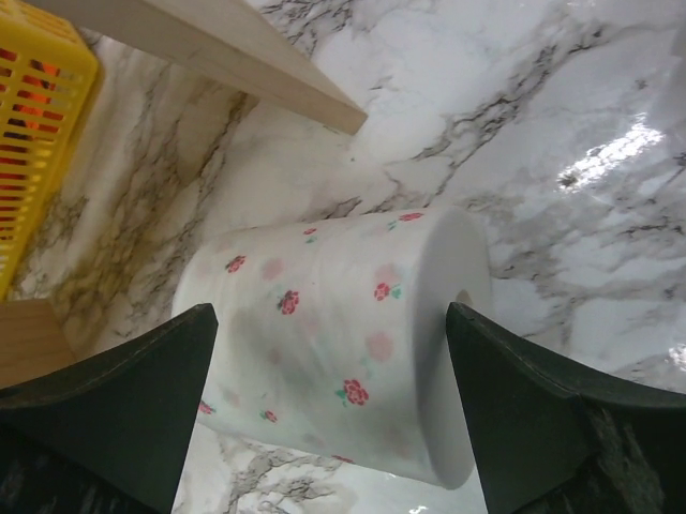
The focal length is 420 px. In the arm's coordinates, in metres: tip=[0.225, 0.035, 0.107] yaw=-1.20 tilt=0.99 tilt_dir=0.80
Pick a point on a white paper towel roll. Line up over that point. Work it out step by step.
White paper towel roll: at (329, 364)
Where the gripper would land: (328, 314)
Offset right in the image ≈ 0.005 m
Offset up in the image ≈ -0.015 m
Image right, in the arm's axes = (cos(yaw), sin(yaw)) = (cos(-1.20), sin(-1.20)) = (0.362, -0.932)
Image up, in the arm's axes = (-sin(yaw), cos(yaw)) = (0.932, 0.362)
Move = offset right × image right + offset up × image up = 0.005 × (0.362, -0.932) + (-0.015) × (0.932, 0.362) = (-0.012, -0.010) m
Target = tip + move = (0.225, 0.035) + (-0.012, -0.010) = (0.213, 0.025) m
Length of the move = √((-0.012)² + (-0.010)²) = 0.016 m
Already lined up (within 0.02 m)? 0.016 < 0.02, so yes
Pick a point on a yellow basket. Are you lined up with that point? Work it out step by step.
Yellow basket: at (48, 69)
Where the gripper would land: (328, 314)
Offset right in the image ≈ -0.326 m
Offset up in the image ≈ 0.188 m
Image right, in the arm's axes = (cos(yaw), sin(yaw)) = (cos(-1.20), sin(-1.20)) = (0.362, -0.932)
Image up, in the arm's axes = (-sin(yaw), cos(yaw)) = (0.932, 0.362)
Move = offset right × image right + offset up × image up = -0.326 × (0.362, -0.932) + 0.188 × (0.932, 0.362) = (0.057, 0.372) m
Target = tip + move = (0.225, 0.035) + (0.057, 0.372) = (0.282, 0.407) m
Length of the move = √(0.057² + 0.372²) = 0.376 m
Lined up (within 0.02 m)? 0.376 ≥ 0.02, so no
